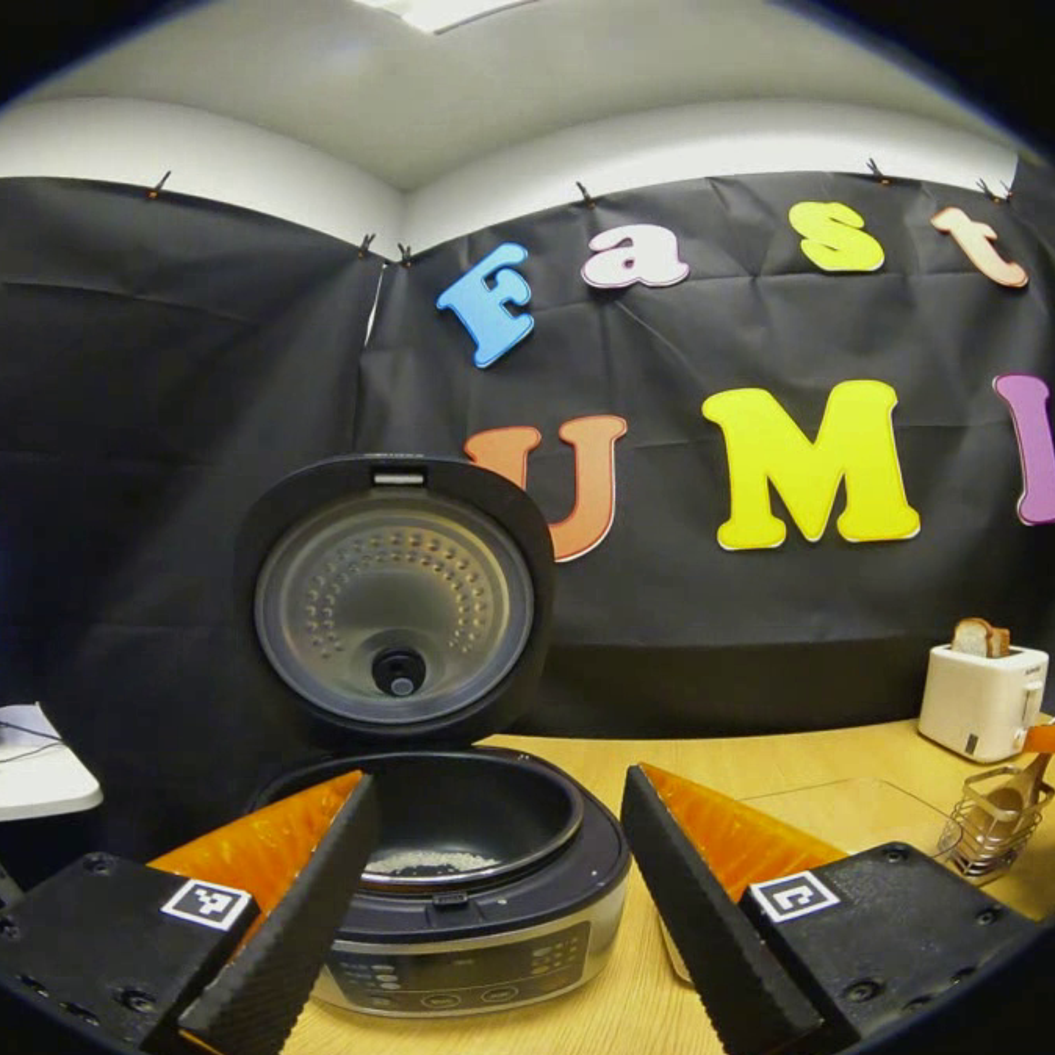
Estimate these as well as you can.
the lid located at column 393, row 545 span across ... 20.2 centimetres
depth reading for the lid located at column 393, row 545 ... 30.6 centimetres
